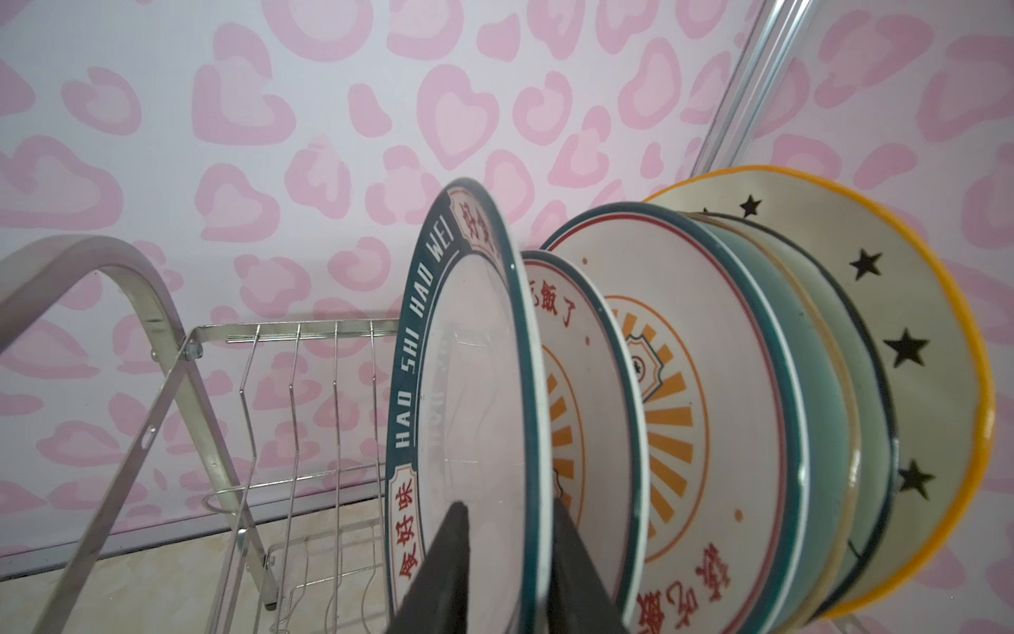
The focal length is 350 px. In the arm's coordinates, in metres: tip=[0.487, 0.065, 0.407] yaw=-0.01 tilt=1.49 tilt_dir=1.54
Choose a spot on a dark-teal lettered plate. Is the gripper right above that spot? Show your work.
Dark-teal lettered plate: at (418, 384)
Where the gripper would land: (499, 522)
Error right in the image: about -0.039 m
Error up in the image: about 0.109 m
Image right, in the arm's axes = (cos(yaw), sin(yaw)) = (cos(-0.01), sin(-0.01)) = (1.000, -0.010)
Image up, in the arm's axes = (-sin(yaw), cos(yaw)) = (0.010, 1.000)
Move = error right * image right + error up * image up = -0.039 * (1.000, -0.010) + 0.109 * (0.010, 1.000) = (-0.038, 0.109) m
Target = tip + move = (0.487, 0.065) + (-0.038, 0.109) = (0.449, 0.174) m
Distance to move = sqrt((-0.038)^2 + 0.109^2) = 0.115 m
Lined up (within 0.02 m)? 0.115 >= 0.02, so no
